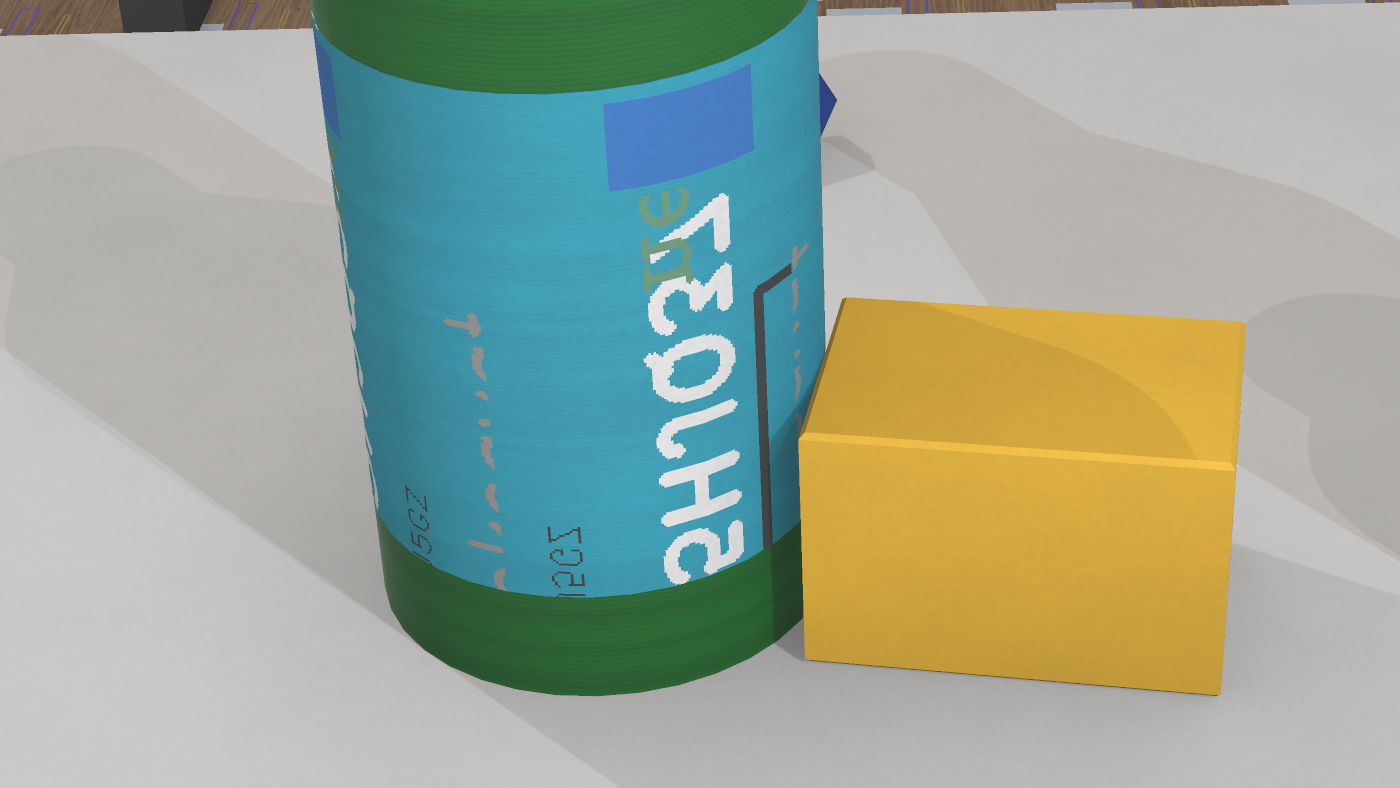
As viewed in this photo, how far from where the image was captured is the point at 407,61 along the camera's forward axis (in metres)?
0.304

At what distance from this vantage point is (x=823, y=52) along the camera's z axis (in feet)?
1.633

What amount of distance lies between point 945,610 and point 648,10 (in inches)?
3.38

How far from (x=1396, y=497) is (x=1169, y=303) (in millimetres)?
58

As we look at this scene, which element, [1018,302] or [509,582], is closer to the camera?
[509,582]

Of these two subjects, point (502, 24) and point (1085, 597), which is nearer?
point (502, 24)

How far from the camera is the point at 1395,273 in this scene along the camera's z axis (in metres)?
0.423

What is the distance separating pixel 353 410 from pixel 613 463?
0.284 ft

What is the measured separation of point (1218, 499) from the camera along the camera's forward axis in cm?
32.3

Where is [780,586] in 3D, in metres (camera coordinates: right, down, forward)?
(0.010, 0.024, 0.348)

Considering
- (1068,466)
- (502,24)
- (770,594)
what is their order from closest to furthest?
(502,24)
(1068,466)
(770,594)

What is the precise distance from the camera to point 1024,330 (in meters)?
0.348

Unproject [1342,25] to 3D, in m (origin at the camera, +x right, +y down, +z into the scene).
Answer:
(0.114, -0.065, 0.498)

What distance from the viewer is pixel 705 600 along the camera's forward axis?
0.340 m

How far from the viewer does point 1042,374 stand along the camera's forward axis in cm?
33.9

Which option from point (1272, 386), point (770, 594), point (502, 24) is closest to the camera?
point (502, 24)

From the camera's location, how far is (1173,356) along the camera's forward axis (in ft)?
1.118

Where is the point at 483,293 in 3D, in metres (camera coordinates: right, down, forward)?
(-0.024, -0.011, 0.316)

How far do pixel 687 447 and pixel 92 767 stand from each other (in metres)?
0.082

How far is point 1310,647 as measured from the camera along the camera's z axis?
346mm

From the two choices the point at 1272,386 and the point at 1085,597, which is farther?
the point at 1272,386

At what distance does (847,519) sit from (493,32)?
0.249 feet

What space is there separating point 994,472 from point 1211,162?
5.72 inches
